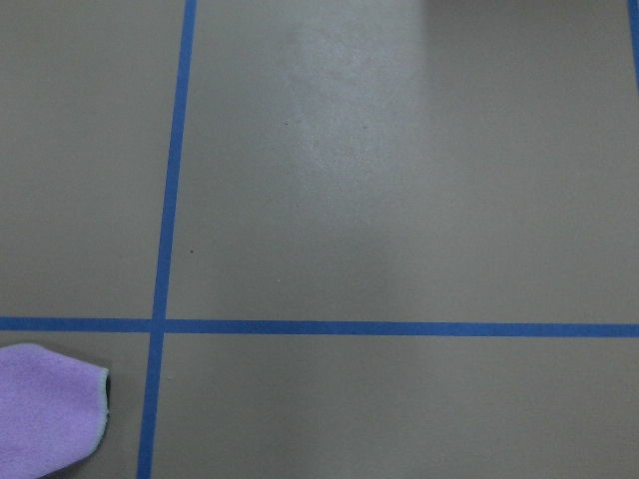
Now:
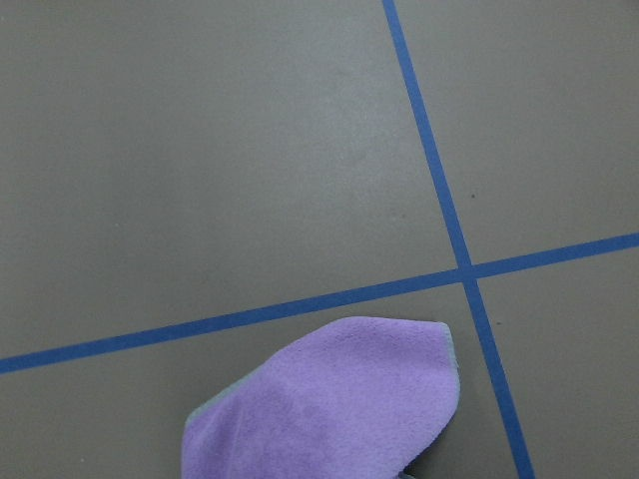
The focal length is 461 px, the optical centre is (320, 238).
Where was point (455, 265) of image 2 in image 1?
[150, 316]
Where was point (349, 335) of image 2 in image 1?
[14, 363]
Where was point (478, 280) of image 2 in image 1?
[165, 335]
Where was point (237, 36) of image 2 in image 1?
[30, 39]
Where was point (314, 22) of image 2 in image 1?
[108, 40]
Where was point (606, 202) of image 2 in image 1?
[315, 285]
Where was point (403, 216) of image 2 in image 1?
[120, 257]
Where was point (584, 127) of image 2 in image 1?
[325, 206]
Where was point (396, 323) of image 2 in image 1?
[60, 361]
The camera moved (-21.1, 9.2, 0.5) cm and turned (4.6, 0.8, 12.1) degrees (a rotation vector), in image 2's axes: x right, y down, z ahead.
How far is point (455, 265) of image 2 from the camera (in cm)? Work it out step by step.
Match in image 1: (150, 316)
Lens distortion: small
With the camera's turn undone = (150, 316) rotated by (-4.6, -0.8, -12.1) degrees = (164, 391)
Parallax in x = 164 − 455 = -291 px
Pixels from centre = 164 − 320 = -156 px
Depth = (focal length × move right − pixels from centre × move ahead) ÷ parallax = (461 × (-21.1) − (-156) × 0.5) ÷ (-291) = (-9727.1 − (-78)) ÷ (-291) = -9649.1 ÷ (-291) = 33.2 cm
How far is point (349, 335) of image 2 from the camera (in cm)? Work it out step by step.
Match in image 1: (14, 363)
Lens distortion: small
With the camera's turn undone = (14, 363) rotated by (-4.6, -0.8, -12.1) degrees = (33, 470)
Parallax in x = 33 − 349 = -316 px
Pixels from centre = 33 − 320 = -287 px
Depth = (focal length × move right − pixels from centre × move ahead) ÷ parallax = (461 × (-21.1) − (-287) × 0.5) ÷ (-316) = (-9727.1 − (-143.5)) ÷ (-316) = -9583.6 ÷ (-316) = 30.3 cm
